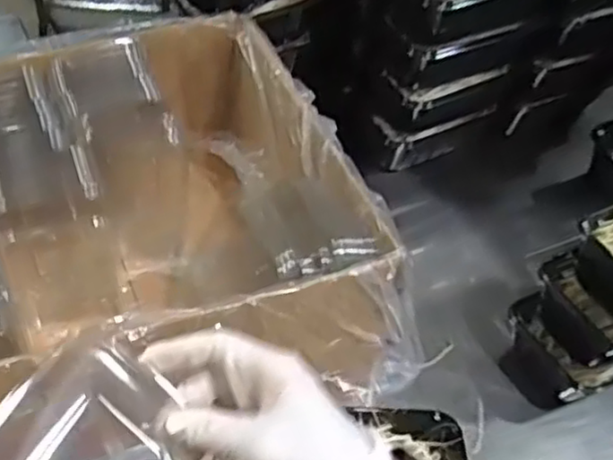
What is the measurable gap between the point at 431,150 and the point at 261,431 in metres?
0.738

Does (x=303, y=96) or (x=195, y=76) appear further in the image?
(x=195, y=76)

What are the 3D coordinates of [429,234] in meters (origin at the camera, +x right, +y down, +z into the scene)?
(0.158, 0.014, 1.024)

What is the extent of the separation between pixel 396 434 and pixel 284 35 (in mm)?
556

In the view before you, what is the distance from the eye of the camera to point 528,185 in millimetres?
1061

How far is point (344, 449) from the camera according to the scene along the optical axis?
36.4 cm

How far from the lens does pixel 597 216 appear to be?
2.414 ft

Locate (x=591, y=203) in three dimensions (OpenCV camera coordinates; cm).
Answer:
(34.1, -2.0, 99.2)

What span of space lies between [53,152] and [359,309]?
35.3 cm

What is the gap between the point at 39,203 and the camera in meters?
0.686

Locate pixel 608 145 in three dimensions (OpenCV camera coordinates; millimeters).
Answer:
(364, -93, 1022)

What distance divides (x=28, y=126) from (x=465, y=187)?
2.105ft

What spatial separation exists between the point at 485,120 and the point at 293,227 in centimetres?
48.2

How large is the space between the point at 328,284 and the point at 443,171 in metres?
0.504

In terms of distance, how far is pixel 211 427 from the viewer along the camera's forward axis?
0.357 m

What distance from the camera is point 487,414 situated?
796 millimetres

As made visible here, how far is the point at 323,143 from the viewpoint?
2.403ft

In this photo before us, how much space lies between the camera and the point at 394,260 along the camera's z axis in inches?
25.18

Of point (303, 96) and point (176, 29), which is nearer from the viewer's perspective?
point (303, 96)

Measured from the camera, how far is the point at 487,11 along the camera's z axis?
92.6cm
